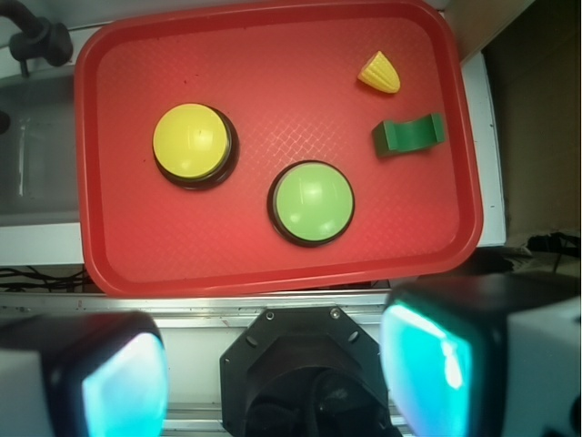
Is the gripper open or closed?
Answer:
The gripper is open, with its two fingers wide apart.
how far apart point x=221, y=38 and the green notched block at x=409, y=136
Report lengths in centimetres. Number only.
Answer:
22.9
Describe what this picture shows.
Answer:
A view from above shows a red tray holding a yellow button, a green button, a small yellow corn-like piece and a green block with a curved notch, with a gripper at the bottom and part of a sink on the left.
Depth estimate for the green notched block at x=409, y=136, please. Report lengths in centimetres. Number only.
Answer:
30.4
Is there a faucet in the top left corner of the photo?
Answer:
Yes, part of a dark faucet can be seen there.
